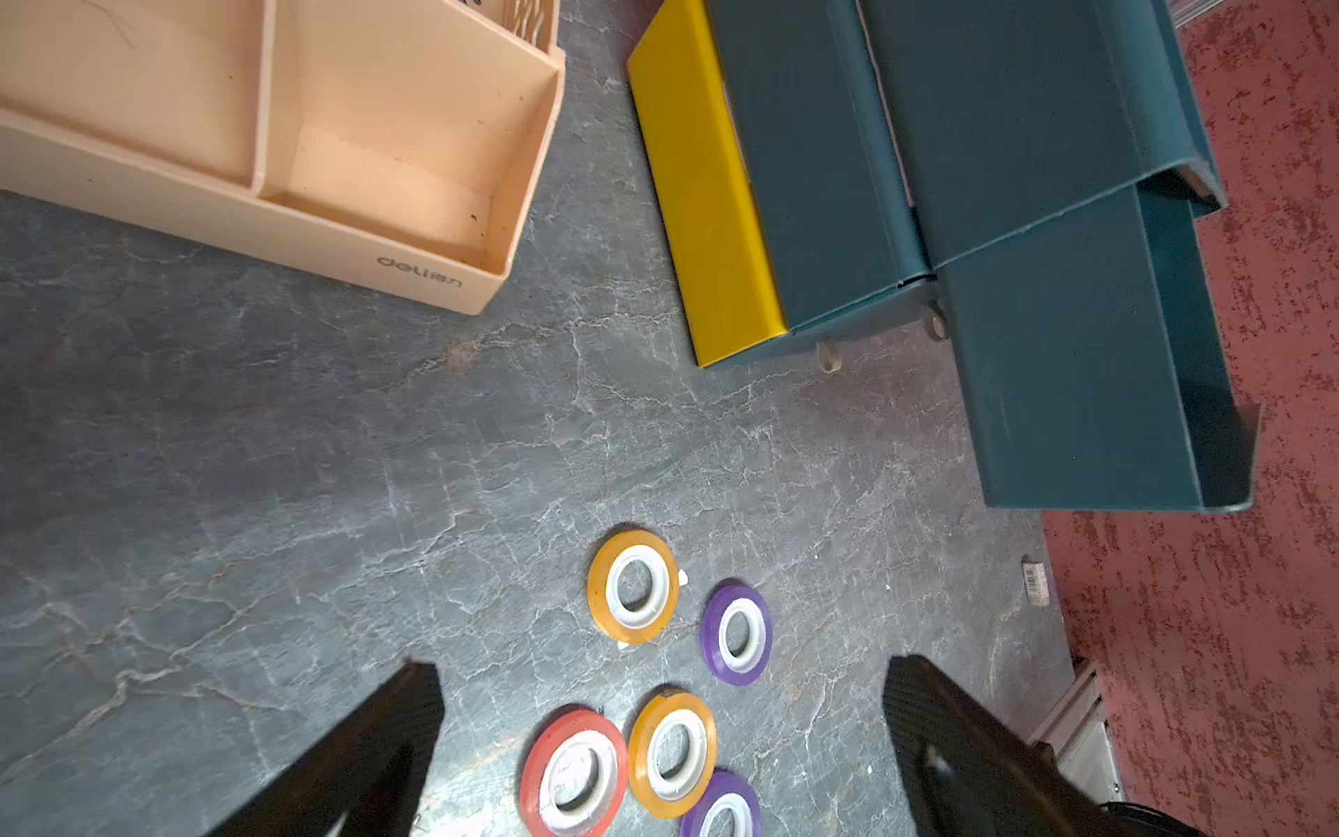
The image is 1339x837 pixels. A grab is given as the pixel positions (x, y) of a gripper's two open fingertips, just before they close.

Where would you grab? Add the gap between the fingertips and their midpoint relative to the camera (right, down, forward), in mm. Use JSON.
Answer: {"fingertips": [[621, 665], [644, 513]], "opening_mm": 75, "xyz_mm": [-17, 87, 257]}

